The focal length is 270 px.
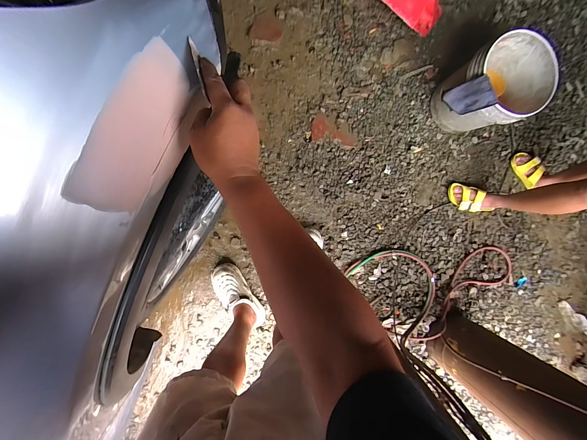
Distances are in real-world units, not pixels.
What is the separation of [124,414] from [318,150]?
1168mm

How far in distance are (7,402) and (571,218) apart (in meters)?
1.972

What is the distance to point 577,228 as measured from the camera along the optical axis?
134.6cm

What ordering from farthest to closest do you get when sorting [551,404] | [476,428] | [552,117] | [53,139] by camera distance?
[552,117] > [551,404] > [476,428] > [53,139]

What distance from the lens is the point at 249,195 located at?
32.2 centimetres

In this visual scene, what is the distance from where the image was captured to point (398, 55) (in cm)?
119.5

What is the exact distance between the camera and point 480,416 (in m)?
1.380

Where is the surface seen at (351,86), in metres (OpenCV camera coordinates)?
(0.252, -0.584, 1.197)

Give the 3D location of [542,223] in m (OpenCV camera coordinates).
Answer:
(1.191, 0.018, 1.307)

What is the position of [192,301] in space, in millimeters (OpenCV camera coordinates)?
(-424, 343, 1152)

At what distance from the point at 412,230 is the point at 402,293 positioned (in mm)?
286

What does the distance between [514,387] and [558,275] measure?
2.570 feet

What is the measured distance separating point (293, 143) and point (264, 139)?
0.127 m

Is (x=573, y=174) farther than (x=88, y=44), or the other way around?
(x=573, y=174)

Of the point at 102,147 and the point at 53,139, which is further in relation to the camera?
the point at 102,147

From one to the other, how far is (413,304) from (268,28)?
135.6 cm

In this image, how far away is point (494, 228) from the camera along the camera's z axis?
1287 millimetres

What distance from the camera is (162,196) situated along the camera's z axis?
1.305ft

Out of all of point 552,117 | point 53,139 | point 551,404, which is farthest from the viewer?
point 552,117

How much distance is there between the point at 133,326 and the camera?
0.465m

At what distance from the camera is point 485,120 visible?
3.368 feet

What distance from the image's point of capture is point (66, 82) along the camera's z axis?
248 millimetres
